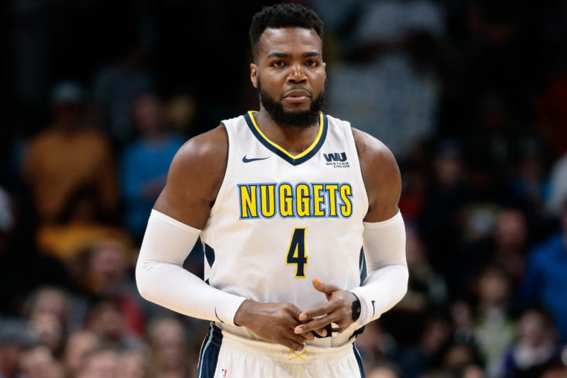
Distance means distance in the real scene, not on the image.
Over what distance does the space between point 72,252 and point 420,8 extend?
494 centimetres

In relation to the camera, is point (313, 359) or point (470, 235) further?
point (470, 235)

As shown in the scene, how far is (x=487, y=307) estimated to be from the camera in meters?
19.7

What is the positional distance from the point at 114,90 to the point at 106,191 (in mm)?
1906

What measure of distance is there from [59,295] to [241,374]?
1011 centimetres

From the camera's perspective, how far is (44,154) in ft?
73.8

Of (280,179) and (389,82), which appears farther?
(389,82)

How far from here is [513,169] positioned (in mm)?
22808

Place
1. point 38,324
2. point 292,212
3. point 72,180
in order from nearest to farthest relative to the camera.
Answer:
point 292,212 → point 38,324 → point 72,180

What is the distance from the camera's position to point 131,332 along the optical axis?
1959cm

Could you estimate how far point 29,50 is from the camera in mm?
24277

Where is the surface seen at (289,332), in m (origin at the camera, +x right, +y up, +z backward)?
(0.02, -0.55, -8.52)

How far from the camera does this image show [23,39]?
24.2 meters

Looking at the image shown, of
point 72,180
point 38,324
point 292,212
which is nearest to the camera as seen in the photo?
point 292,212

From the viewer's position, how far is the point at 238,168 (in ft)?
29.5

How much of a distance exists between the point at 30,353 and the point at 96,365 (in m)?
0.68

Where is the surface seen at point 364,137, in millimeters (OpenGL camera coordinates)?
(343, 218, -9461)

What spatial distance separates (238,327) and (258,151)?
2.37 ft

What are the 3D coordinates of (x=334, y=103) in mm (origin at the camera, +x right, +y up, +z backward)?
(538, 904, -23517)

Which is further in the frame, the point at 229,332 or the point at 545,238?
the point at 545,238

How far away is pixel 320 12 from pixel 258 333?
16.4 m

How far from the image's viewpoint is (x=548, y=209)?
21.8 meters

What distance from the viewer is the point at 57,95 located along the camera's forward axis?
22508mm
